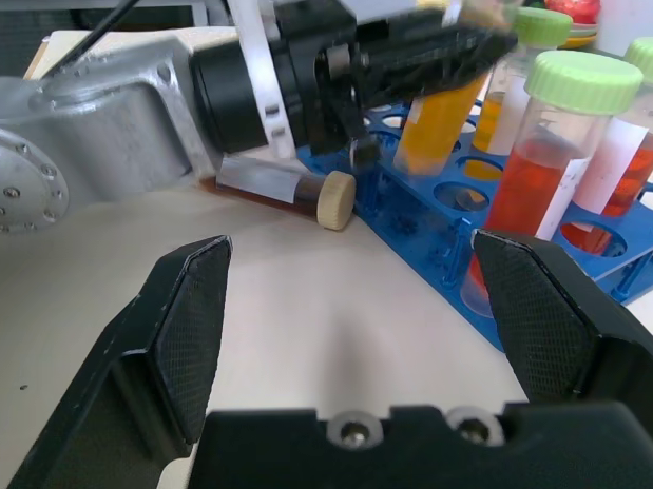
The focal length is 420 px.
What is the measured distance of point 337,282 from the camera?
0.217m

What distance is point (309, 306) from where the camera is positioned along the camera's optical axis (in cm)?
20.3

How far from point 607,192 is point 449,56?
0.102 metres

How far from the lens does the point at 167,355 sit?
6.4 cm

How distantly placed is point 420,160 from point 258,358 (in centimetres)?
12.9

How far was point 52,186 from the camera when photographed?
0.518 feet

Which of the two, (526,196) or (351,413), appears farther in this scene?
(526,196)

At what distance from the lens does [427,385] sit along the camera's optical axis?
173 millimetres

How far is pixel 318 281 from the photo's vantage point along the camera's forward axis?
0.217 m

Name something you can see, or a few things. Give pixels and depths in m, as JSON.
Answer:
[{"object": "cream cap", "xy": [337, 201], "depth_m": 0.236}]

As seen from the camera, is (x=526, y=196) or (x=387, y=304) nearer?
(x=526, y=196)

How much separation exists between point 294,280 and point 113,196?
94 millimetres

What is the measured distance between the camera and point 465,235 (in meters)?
0.193

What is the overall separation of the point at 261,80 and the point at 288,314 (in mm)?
104

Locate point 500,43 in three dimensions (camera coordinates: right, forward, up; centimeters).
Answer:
(7.2, 17.1, 8.3)

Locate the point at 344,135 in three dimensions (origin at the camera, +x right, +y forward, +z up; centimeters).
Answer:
(0.8, 18.3, 4.8)

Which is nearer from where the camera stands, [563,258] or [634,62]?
[563,258]

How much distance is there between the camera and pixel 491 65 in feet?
0.588
